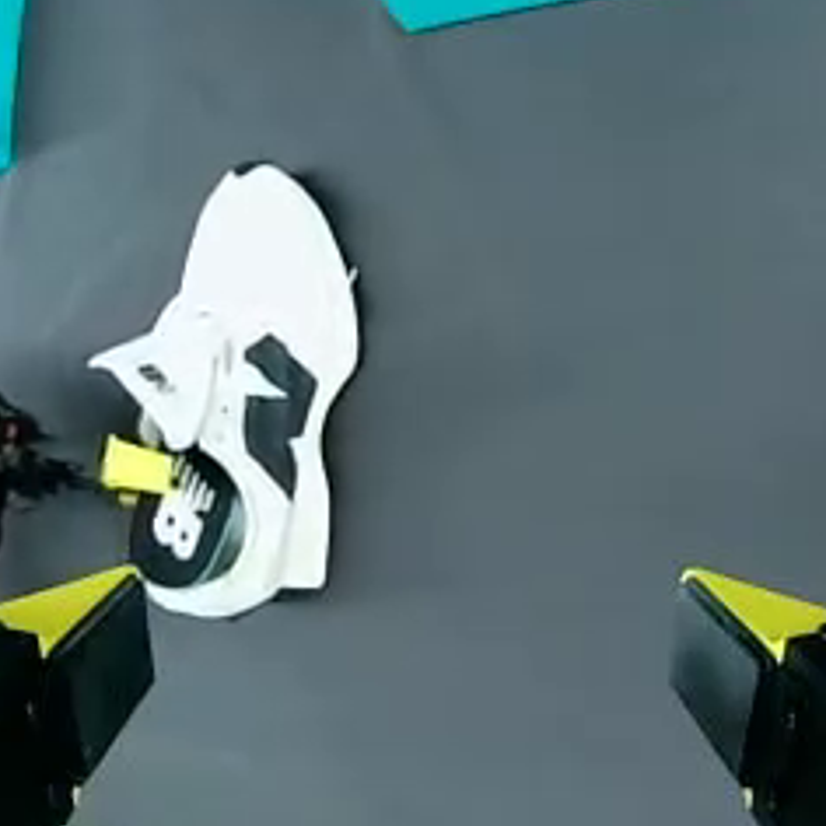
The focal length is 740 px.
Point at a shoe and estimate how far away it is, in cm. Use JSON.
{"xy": [239, 372], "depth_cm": 41.8}
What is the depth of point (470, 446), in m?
0.454
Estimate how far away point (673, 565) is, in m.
0.409
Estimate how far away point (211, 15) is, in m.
0.546
